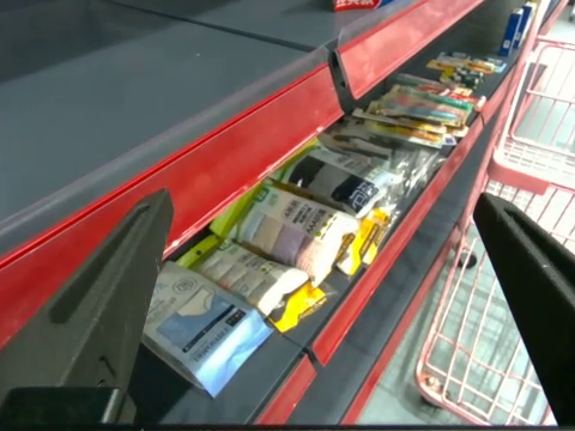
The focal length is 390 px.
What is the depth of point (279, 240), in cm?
66.8
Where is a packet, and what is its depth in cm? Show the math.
Pixel: (205, 331)
Endpoints: (172, 366), (223, 291)
Apparent size = sqrt((223 - 172)**2 + (366 - 291)**2) = 91 px
Actual size ~ 12.5 cm
Depth = focal length * actual size / apparent size = 390 * 12.5 / 91 = 53.6 cm
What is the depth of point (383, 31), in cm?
33.2
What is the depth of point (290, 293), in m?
0.620
